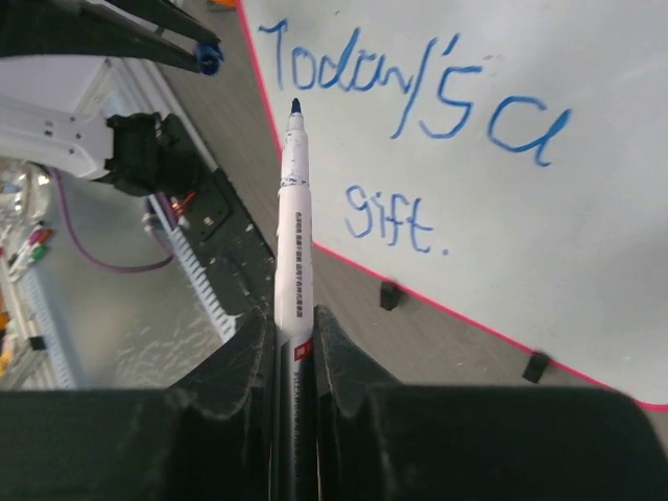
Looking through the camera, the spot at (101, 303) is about 720 millimeters away.
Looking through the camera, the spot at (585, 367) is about 342 millimeters away.
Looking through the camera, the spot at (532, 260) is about 310 millimeters away.
